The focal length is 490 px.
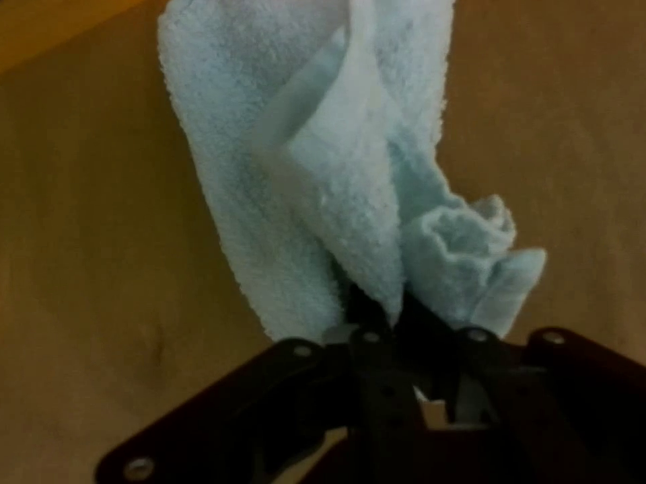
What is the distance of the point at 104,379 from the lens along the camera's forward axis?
22.0 cm

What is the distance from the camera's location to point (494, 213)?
15.8 cm

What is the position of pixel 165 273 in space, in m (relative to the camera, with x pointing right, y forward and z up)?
(-0.070, 0.215, -0.014)

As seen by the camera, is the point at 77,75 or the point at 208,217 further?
the point at 77,75

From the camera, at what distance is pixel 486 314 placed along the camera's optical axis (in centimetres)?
15.2

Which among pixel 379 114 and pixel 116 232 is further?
pixel 116 232

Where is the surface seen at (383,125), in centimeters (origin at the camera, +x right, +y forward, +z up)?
(1.8, 15.0, 3.5)

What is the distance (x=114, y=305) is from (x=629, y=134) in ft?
0.694

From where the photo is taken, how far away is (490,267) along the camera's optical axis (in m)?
0.149

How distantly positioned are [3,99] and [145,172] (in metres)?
0.107

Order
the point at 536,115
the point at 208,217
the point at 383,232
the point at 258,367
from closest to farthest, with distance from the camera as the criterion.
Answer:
1. the point at 258,367
2. the point at 383,232
3. the point at 536,115
4. the point at 208,217

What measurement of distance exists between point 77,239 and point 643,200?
0.755 feet

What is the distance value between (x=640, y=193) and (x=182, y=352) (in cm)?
17.8

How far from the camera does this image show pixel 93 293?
0.226 m

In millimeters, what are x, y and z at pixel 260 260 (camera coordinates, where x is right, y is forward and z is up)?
(-21, 166, -6)

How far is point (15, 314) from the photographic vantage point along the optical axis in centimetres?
24.1

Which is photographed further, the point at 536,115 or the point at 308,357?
the point at 536,115

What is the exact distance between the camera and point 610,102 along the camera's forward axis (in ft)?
0.539

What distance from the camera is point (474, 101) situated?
0.179 metres

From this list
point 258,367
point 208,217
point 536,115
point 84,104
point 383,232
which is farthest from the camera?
point 84,104

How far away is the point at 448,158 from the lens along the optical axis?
0.180 metres

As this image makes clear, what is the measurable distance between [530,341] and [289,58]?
0.367 ft
